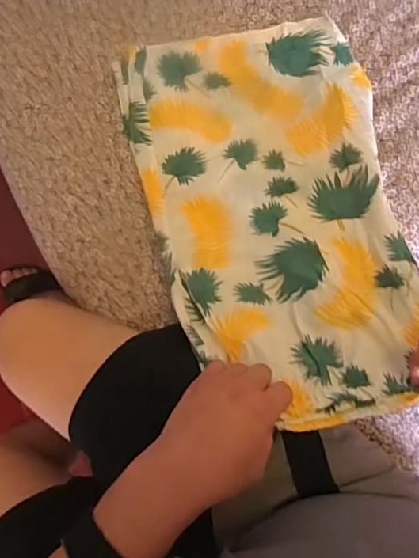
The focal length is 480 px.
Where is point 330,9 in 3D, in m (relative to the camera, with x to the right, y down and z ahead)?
(0.162, -0.360, 0.584)

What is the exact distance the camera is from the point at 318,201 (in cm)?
54.6

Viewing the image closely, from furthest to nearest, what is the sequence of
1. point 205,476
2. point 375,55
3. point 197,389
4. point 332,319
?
point 375,55
point 332,319
point 197,389
point 205,476

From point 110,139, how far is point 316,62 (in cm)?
27.5

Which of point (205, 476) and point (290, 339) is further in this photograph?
point (290, 339)

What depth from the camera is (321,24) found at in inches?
21.83

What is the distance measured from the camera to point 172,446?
15.03 inches

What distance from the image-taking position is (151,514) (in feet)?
1.161

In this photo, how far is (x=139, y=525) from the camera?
34.9 centimetres

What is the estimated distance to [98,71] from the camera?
23.52 inches

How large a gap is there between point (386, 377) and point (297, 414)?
94mm

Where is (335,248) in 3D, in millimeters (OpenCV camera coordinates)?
(140, -35, 524)

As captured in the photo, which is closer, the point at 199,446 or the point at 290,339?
the point at 199,446

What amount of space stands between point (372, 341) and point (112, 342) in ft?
0.887

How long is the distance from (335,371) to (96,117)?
0.414 meters

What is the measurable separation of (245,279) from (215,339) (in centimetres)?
7.8

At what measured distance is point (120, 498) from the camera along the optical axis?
36.4 centimetres

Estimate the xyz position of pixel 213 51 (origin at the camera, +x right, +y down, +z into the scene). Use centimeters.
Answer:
(0.4, -29.3, 57.9)

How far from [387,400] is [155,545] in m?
0.223

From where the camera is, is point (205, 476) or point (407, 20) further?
point (407, 20)

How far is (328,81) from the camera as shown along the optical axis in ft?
1.771

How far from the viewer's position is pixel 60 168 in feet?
1.985

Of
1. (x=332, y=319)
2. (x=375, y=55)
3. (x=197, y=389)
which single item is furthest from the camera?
(x=375, y=55)
